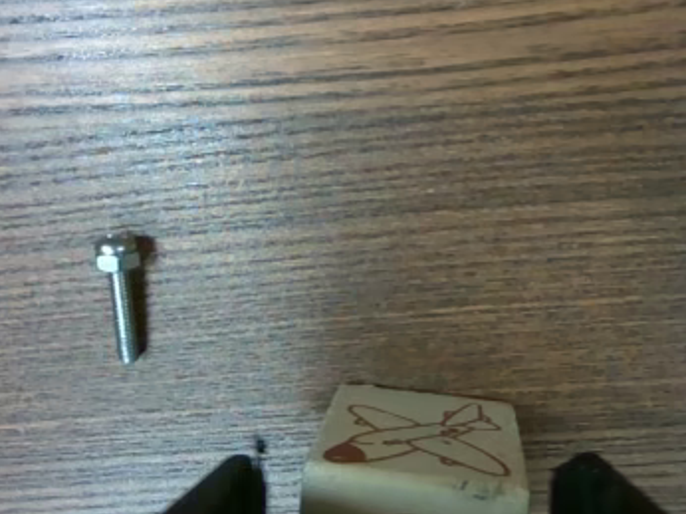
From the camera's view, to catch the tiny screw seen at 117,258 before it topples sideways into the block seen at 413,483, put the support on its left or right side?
right

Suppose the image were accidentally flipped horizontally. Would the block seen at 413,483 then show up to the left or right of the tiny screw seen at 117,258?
left

